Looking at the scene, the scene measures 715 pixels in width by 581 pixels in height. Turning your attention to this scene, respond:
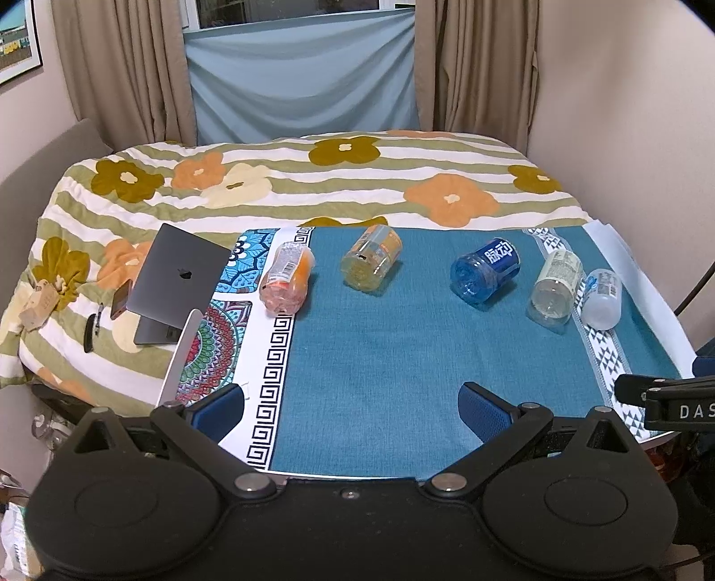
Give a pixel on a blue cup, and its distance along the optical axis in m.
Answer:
(485, 270), 0.382 m

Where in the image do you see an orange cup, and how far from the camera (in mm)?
(286, 279), 392 mm

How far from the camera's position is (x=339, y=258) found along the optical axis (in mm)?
498

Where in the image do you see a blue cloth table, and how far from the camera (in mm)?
(380,358), 380 mm

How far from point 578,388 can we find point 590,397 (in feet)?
0.070

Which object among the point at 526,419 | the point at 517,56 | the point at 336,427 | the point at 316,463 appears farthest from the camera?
the point at 517,56

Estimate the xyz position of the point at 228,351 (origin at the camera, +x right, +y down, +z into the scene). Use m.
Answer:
(-0.153, 0.052, 0.395)

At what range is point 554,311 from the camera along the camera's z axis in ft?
1.255

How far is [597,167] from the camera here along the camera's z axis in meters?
0.864

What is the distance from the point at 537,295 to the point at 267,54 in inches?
60.98

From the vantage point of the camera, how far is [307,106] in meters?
1.407

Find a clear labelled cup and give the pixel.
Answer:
(554, 286)

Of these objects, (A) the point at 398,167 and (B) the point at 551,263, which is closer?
(B) the point at 551,263

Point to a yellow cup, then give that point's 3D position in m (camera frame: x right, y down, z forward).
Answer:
[371, 259], at (0.025, -0.063, 0.412)

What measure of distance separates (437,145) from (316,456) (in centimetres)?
120.4

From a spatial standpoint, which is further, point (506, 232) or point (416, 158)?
point (416, 158)

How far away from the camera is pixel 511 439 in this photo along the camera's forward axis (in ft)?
0.243

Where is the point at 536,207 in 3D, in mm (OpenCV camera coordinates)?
(561, -312, 863)

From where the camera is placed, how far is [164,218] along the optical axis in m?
0.954

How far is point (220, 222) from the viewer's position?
91.3cm

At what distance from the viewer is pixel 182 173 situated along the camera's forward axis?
113.0 centimetres

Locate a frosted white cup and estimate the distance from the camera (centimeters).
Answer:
[603, 297], 34.8 centimeters

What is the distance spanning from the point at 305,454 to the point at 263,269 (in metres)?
0.288
